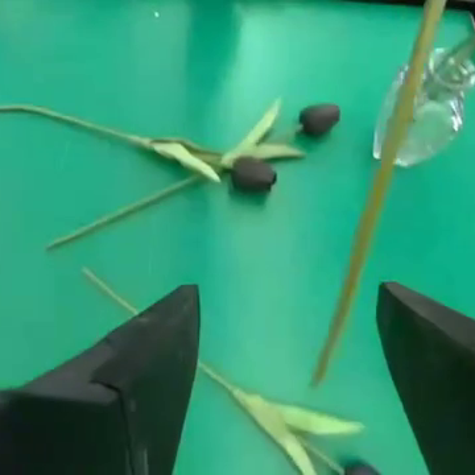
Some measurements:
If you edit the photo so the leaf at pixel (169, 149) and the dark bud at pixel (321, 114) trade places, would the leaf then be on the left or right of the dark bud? right
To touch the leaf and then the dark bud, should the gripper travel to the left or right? right
